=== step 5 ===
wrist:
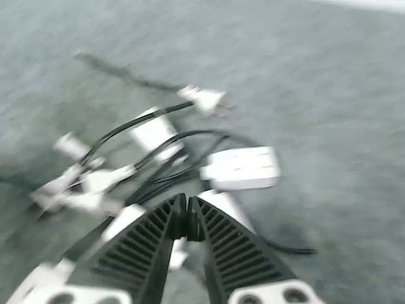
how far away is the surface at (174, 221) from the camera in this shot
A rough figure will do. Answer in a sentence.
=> From the look of it, the surface at (174, 221) is 12 cm from the camera.
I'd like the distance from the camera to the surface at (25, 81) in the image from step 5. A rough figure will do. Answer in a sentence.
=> The camera depth at the surface at (25, 81) in the image from step 5 is 30 cm.
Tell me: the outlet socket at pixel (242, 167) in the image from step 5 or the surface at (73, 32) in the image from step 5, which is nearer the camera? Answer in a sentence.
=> Of the two, the outlet socket at pixel (242, 167) in the image from step 5 and the surface at (73, 32) in the image from step 5, the one nearest the camera is the outlet socket at pixel (242, 167) in the image from step 5.
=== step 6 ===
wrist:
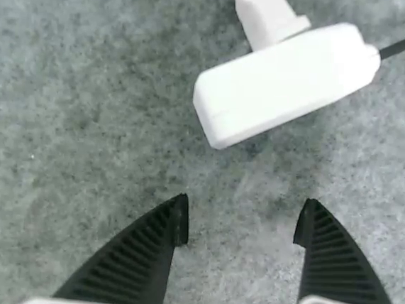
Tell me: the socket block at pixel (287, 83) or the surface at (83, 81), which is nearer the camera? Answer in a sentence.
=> Of the socket block at pixel (287, 83) and the surface at (83, 81), the lower depth value goes to the socket block at pixel (287, 83).
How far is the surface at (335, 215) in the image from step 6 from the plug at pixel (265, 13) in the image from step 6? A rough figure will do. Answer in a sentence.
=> The estimated distance from the plug at pixel (265, 13) in the image from step 6 to the surface at (335, 215) in the image from step 6 is 9 cm.
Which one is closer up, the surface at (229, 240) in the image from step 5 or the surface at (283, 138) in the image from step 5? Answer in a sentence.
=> Of the surface at (283, 138) in the image from step 5 and the surface at (229, 240) in the image from step 5, the one nearer the lens is the surface at (229, 240) in the image from step 5.
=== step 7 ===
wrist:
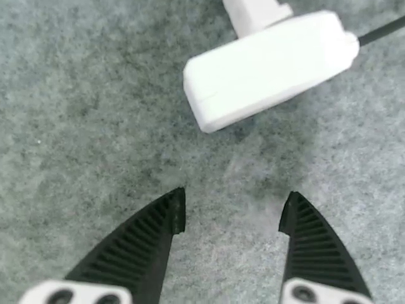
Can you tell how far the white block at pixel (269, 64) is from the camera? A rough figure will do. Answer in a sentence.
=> Looking through the camera, the white block at pixel (269, 64) is about 8 cm away.
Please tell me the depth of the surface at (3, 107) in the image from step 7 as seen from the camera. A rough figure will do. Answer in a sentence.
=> From where the picture was taken, the surface at (3, 107) in the image from step 7 is about 12 cm away.
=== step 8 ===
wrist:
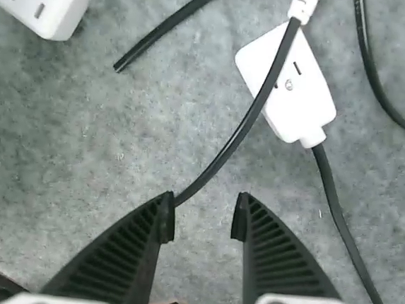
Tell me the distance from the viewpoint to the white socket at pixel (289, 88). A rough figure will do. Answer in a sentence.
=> The camera is separated from the white socket at pixel (289, 88) by 14 cm.
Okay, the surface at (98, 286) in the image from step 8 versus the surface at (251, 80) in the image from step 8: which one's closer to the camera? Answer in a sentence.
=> Between the surface at (98, 286) in the image from step 8 and the surface at (251, 80) in the image from step 8, the one closer to the camera is the surface at (98, 286) in the image from step 8.
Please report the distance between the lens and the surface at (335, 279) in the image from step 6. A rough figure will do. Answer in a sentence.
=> The distance between the lens and the surface at (335, 279) in the image from step 6 is 8 cm.
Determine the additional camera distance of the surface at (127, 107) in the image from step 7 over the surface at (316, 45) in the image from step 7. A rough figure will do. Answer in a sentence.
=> The depth of the surface at (127, 107) in the image from step 7 minus the depth of the surface at (316, 45) in the image from step 7 comes out to 4 cm.
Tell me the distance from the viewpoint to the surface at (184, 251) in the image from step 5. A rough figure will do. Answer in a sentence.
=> Along the camera's viewing axis, the surface at (184, 251) in the image from step 5 is 21 cm out.
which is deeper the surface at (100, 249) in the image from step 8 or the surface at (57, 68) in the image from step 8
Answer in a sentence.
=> Comparing how far the surface at (100, 249) in the image from step 8 and the surface at (57, 68) in the image from step 8 are from the camera, the farther is the surface at (57, 68) in the image from step 8.
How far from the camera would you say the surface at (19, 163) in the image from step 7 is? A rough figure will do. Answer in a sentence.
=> The surface at (19, 163) in the image from step 7 appears at a camera distance of 12 cm.
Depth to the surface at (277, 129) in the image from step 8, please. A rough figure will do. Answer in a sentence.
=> The surface at (277, 129) in the image from step 8 lies at roughly 15 cm from the camera.
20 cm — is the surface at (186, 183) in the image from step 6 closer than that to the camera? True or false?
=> True
